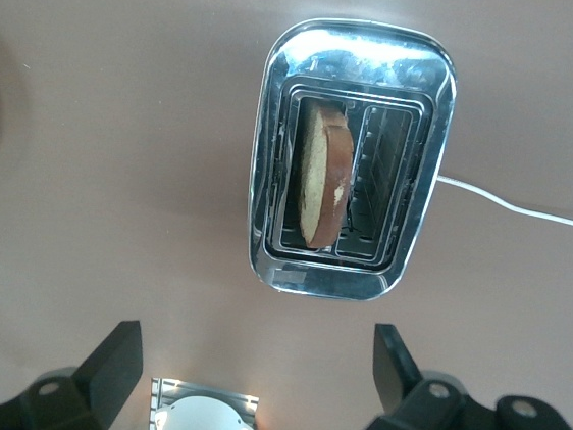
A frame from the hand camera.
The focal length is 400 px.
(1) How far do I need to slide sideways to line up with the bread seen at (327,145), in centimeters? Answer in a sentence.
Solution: The lateral move that lines the hand up with the bread seen at (327,145) is 4.0 centimeters to the right.
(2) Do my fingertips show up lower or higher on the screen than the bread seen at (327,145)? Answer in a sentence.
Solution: The fingertips are lower in the picture.
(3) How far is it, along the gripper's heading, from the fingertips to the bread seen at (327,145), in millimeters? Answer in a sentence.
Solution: The bread seen at (327,145) lies ahead of the gripper tips, along the gripper axis, by 126 millimeters.
